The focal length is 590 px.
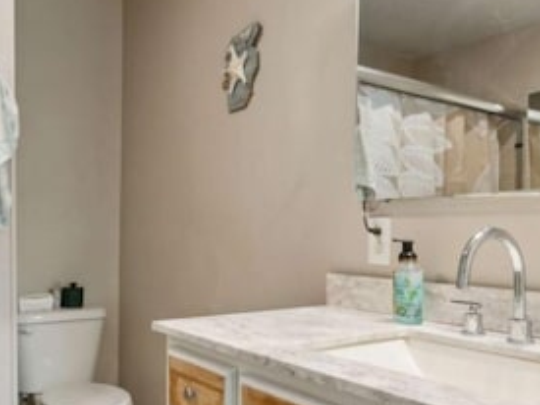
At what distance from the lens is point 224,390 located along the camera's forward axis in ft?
3.88

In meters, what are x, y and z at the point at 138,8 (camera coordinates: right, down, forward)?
(-0.65, -0.94, 2.94)

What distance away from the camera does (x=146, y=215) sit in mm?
2775

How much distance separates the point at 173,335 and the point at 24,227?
5.53 ft

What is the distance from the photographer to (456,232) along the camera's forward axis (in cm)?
144

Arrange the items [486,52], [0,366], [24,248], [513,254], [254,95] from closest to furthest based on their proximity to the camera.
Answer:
[513,254] → [486,52] → [0,366] → [254,95] → [24,248]

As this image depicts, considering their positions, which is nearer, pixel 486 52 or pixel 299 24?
pixel 486 52

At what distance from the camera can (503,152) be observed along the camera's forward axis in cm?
135

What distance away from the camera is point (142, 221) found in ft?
9.20

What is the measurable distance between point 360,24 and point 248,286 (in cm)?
96

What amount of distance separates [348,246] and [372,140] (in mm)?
311

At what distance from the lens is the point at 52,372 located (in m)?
2.49

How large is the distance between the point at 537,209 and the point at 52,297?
210 cm

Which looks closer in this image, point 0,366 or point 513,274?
point 513,274

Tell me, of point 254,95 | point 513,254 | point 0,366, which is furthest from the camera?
point 254,95

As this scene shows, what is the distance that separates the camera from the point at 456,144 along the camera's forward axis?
4.79 feet

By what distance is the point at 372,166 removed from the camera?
1.64m

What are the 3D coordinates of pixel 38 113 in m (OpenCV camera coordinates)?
(-1.09, -0.41, 2.78)

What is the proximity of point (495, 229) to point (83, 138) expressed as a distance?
7.31 feet

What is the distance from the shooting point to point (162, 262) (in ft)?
8.61

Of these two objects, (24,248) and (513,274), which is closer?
(513,274)

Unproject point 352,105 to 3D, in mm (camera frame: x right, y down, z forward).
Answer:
(235, -275, 1711)

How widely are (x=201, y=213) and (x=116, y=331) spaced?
38.5 inches
